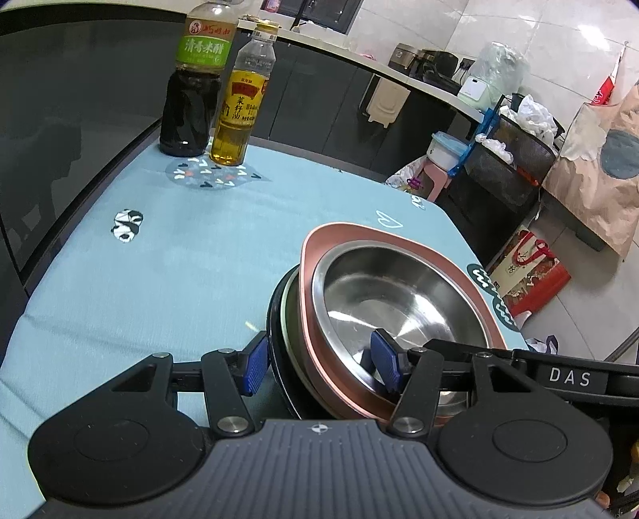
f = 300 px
is the spot at pixel (x=503, y=399) behind the spot at pixel (x=285, y=218) depth-wise
Reply YES or NO.
Answer:
NO
How far does the camera sit from the spot at pixel (x=317, y=215)?
Answer:
about 15.5in
With the spot at pixel (x=420, y=408) as zero, what's the depth of the spot at pixel (x=287, y=144)?
Answer:
about 63.9in
Judging by depth only, is the spot at pixel (x=114, y=273) nearer to the viewer than the spot at pixel (x=346, y=357)? Reply YES or NO.
Answer:
NO
